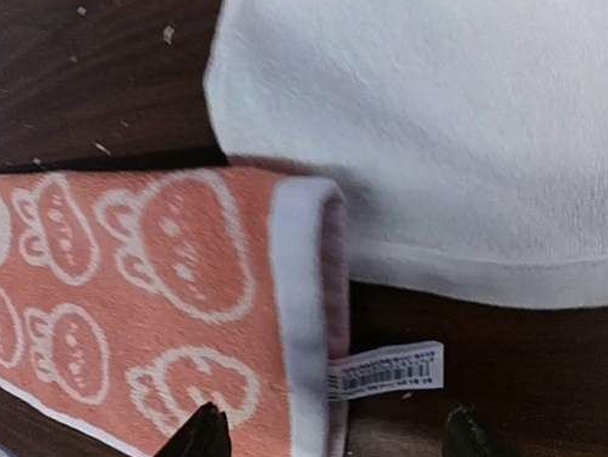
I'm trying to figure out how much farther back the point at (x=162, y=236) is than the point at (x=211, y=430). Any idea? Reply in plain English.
About 1.8 in further away.
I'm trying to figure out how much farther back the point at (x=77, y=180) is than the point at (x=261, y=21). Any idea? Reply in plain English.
About 0.9 in further away.
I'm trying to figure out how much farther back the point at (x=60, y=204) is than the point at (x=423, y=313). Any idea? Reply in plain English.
About 1.5 in further away.
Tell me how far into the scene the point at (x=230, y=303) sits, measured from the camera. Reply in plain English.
Around 5.0 in.
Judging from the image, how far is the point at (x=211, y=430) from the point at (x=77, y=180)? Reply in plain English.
They're about 4.6 in apart.
